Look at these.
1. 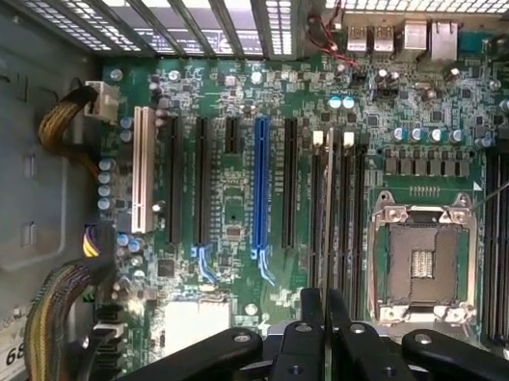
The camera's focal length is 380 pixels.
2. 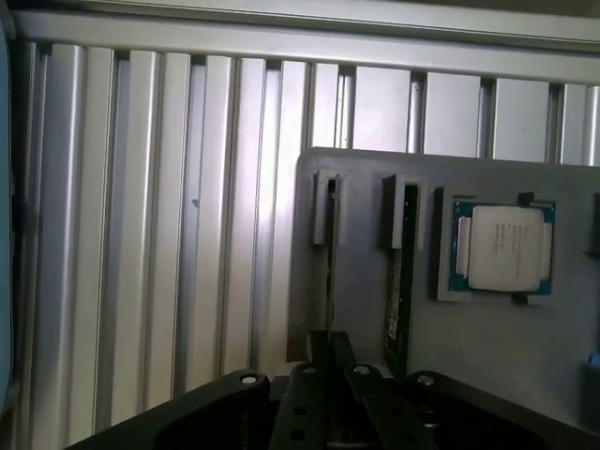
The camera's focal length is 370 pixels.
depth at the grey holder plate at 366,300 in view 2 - 19.3cm
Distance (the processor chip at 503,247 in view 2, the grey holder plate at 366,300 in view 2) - 7.3cm
